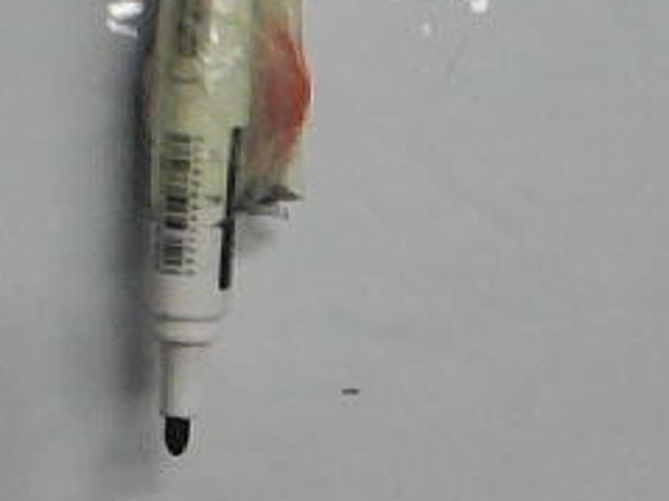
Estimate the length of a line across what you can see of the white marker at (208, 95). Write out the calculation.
Actual size ≈ 1.7 cm
Edge pixels: (150, 91), (251, 98)
Apparent size = √((251 - 150)² + (98 - 91)²) = 101 px
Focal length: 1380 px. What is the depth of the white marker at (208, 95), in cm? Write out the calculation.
Distance = focal length · actual size / apparent size = 1380 · 1.7 / 101 = 23.2 cm
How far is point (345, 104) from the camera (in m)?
0.252
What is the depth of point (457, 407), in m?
0.269
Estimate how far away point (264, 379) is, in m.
0.264
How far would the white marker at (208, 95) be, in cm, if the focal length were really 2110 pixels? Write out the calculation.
Distance = focal length · actual size / apparent size = 2110 · 1.7 / 101 = 35.5 cm
